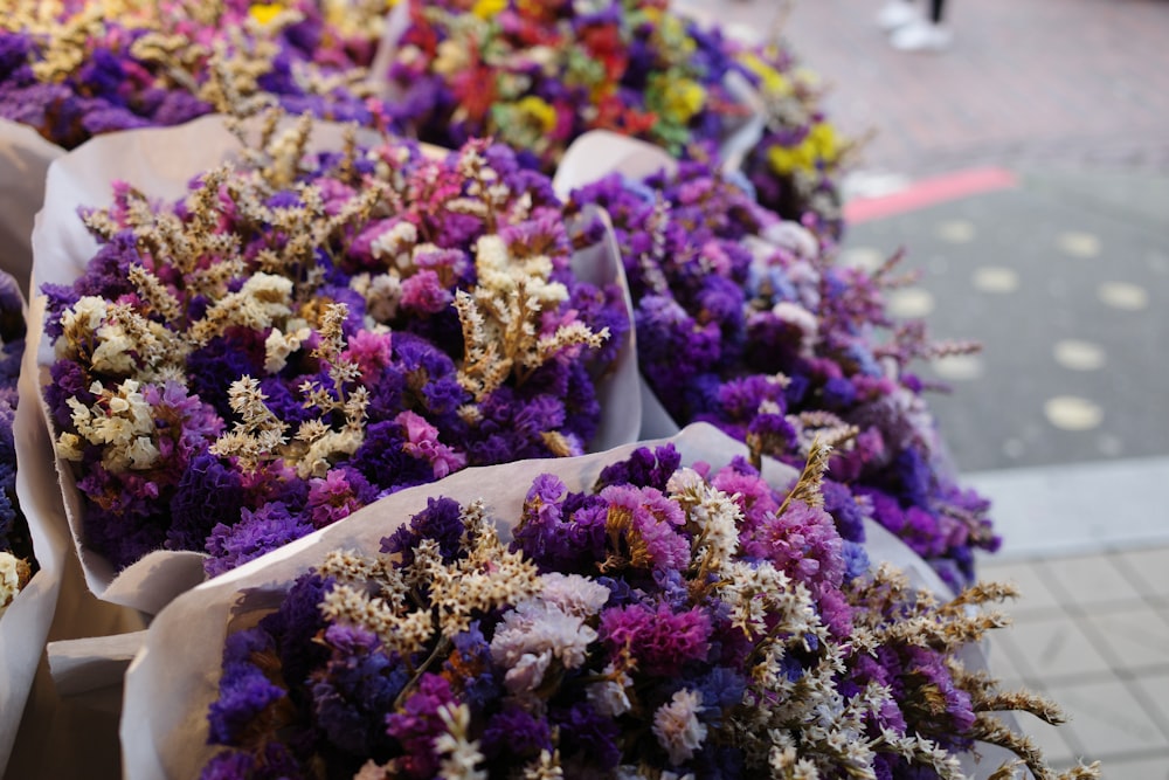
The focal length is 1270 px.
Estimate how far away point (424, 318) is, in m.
0.587
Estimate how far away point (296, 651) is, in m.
0.477
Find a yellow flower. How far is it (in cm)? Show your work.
Pixel: (806, 151)
Edges: (770, 165), (836, 137)
Size in pixels = sqrt((836 - 770)^2 + (165 - 137)^2) = 72 px
True size ≈ 5.1 cm
Distance from the camera = focal length * true size / size in pixels = 1270 * 5.1 / 72 = 90.0 cm
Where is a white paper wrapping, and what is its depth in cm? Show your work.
Pixel: (166, 181)
Edges: (35, 266), (638, 420)
Size in pixels = sqrt((638 - 35)^2 + (420 - 266)^2) = 622 px
True size ≈ 29.7 cm
Distance from the camera = focal length * true size / size in pixels = 1270 * 29.7 / 622 = 60.6 cm
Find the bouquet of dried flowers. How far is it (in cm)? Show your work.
Pixel: (319, 344)
Edges: (53, 419), (618, 288)
Size in pixels = sqrt((618 - 53)^2 + (419 - 288)^2) = 580 px
True size ≈ 25.6 cm
Distance from the camera = focal length * true size / size in pixels = 1270 * 25.6 / 580 = 56.1 cm
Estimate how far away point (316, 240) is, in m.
0.592
